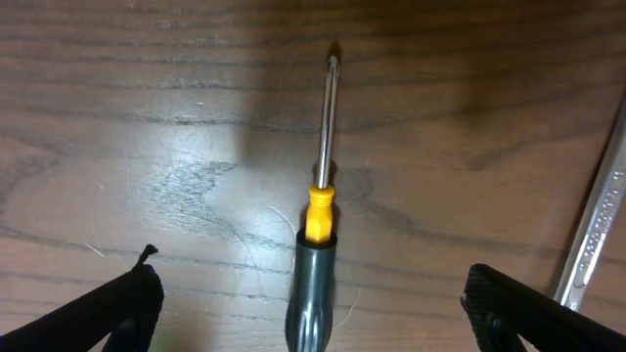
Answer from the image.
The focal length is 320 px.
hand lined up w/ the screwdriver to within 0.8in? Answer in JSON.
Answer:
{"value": false}
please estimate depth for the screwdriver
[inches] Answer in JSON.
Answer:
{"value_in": 5.7}
